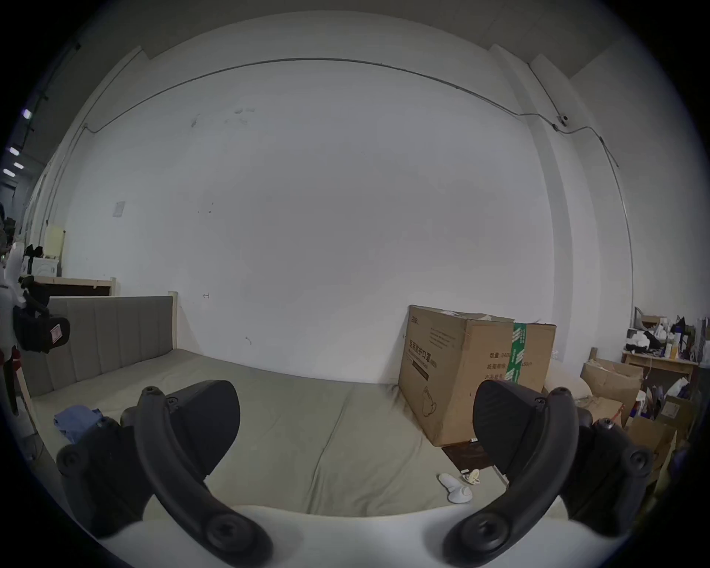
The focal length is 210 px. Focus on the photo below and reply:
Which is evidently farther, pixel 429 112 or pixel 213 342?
pixel 429 112

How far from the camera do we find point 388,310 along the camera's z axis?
121.0cm

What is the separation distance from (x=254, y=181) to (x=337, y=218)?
0.612 meters

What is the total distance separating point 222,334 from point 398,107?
2067mm

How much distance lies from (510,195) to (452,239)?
29.05 inches

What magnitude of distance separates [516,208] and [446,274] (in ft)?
2.938

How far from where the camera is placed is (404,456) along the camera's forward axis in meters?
0.537

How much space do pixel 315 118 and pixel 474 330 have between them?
5.340 ft

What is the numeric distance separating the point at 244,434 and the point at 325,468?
0.298 m

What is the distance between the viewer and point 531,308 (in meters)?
1.300

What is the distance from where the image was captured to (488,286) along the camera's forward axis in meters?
1.259

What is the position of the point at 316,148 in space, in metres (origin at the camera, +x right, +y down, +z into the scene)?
(-0.256, -0.900, 1.194)

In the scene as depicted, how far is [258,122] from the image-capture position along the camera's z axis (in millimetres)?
1167

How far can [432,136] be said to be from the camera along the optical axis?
4.090ft

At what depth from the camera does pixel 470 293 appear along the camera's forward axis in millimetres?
1248

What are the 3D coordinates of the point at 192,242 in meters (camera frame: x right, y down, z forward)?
(-1.085, -0.281, 1.113)

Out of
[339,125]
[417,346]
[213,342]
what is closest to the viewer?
[417,346]

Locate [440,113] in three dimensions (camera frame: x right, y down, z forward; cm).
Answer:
(70.2, -140.9, 125.8)

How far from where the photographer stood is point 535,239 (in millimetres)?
1292

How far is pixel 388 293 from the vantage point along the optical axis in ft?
3.975

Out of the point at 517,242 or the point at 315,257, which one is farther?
the point at 517,242

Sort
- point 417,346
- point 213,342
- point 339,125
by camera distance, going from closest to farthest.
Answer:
1. point 417,346
2. point 213,342
3. point 339,125

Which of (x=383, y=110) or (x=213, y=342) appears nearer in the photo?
(x=213, y=342)
